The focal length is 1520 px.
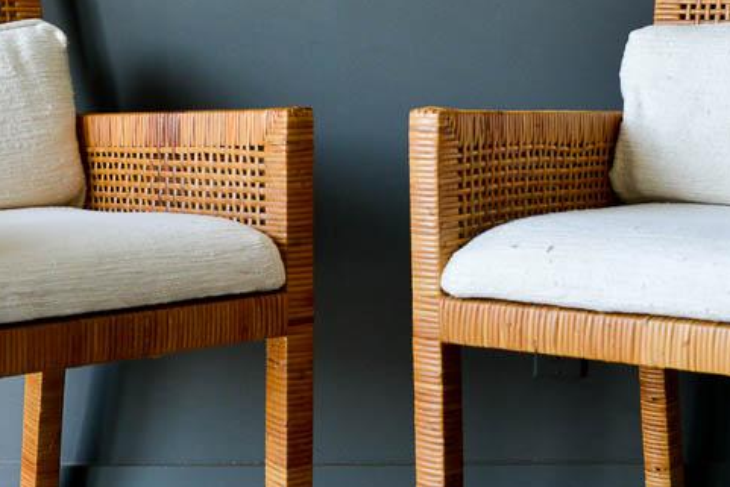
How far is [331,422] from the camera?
236 cm

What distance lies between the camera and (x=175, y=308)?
1729mm

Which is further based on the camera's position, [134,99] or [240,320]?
[134,99]

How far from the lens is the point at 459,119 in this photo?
5.79ft

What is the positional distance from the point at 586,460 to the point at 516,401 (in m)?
0.14

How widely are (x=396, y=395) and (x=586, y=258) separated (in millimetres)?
780

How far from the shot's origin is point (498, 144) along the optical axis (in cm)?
184

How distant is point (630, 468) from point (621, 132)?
578mm

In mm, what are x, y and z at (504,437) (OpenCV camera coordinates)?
(216, 300, 2347)

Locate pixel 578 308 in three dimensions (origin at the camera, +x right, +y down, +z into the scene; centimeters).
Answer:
(23, 7, 165)

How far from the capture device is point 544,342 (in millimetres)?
1673

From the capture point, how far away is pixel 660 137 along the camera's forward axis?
1983 mm

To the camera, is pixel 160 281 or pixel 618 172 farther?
pixel 618 172

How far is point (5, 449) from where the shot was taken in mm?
2367

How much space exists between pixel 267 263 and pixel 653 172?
541mm

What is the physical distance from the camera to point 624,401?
2.34 meters

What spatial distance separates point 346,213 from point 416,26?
0.99ft

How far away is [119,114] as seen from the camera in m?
2.08

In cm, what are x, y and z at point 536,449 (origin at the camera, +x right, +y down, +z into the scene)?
(26, 32, 234)

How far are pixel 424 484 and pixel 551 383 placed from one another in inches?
22.9
